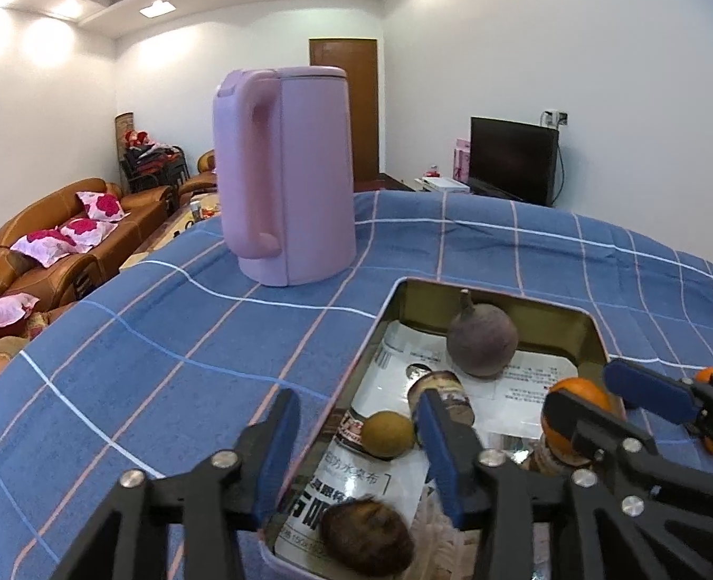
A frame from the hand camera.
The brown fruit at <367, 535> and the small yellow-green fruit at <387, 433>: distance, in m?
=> 0.054 m.
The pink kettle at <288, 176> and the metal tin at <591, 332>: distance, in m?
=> 0.272 m.
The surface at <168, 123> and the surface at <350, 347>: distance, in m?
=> 4.410 m.
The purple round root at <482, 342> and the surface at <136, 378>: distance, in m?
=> 0.246 m.
